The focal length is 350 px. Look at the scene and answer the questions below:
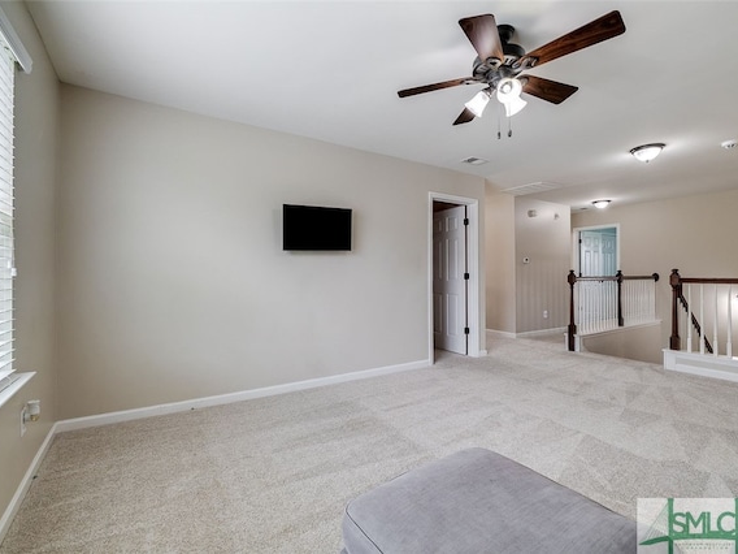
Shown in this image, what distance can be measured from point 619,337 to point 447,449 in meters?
5.34

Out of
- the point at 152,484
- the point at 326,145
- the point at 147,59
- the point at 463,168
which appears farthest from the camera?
the point at 463,168

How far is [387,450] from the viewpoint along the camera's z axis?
7.47 feet

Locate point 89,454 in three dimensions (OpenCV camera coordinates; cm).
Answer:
(-179, 113, 214)

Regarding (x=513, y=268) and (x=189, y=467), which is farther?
(x=513, y=268)

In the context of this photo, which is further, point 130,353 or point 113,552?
point 130,353

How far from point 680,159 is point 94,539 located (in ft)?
20.5

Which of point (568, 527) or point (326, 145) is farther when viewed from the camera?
point (326, 145)

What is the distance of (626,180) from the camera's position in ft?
17.3

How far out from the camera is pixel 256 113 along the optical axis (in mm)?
2962

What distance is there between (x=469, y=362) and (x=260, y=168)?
344cm

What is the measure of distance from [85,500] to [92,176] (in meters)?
2.16

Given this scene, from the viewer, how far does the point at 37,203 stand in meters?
2.02

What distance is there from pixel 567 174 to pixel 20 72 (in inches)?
219

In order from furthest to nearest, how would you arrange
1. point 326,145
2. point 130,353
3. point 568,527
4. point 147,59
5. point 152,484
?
point 326,145, point 130,353, point 147,59, point 152,484, point 568,527

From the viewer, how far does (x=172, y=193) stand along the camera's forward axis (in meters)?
2.81

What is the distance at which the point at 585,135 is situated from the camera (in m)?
3.56

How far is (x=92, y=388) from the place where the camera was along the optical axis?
2529mm

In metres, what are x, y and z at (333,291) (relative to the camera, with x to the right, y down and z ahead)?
(-0.39, 0.16, 3.65)

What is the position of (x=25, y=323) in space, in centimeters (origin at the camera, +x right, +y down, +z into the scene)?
(-190, 25, 184)

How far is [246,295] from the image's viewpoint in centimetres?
314

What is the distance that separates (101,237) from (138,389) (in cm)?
122

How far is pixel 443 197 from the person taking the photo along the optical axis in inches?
181
